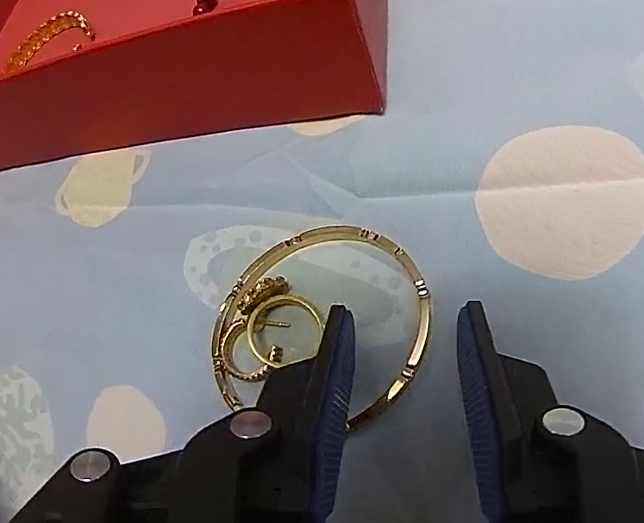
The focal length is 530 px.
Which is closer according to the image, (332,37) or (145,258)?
(332,37)

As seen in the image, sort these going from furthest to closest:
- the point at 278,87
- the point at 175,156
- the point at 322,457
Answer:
the point at 175,156, the point at 278,87, the point at 322,457

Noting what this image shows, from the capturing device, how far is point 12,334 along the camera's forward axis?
0.173m

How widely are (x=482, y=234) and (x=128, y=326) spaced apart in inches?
4.29

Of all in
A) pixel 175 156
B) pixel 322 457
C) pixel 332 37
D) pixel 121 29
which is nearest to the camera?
pixel 322 457

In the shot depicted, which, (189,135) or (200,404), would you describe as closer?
(200,404)

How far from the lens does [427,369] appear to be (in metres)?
0.129

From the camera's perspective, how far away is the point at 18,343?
0.171m

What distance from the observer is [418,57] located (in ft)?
0.535

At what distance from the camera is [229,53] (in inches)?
5.39

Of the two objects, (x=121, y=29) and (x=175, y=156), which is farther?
(x=121, y=29)

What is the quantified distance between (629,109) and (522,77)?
35mm

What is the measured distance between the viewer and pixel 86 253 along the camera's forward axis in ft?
0.572

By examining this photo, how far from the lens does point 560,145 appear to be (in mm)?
138

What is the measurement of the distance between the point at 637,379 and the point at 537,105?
0.277ft

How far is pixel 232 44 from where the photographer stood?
133 millimetres

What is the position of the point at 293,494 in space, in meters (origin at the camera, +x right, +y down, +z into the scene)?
(-0.005, 0.034, 0.072)

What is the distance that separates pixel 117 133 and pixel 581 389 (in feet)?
0.544

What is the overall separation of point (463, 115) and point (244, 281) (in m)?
0.080

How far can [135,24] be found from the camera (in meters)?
0.217

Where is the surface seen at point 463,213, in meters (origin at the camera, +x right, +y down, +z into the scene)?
(0.038, -0.013, 0.140)

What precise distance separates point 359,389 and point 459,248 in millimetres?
45

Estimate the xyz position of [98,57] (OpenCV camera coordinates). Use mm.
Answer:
(-67, -56, 138)
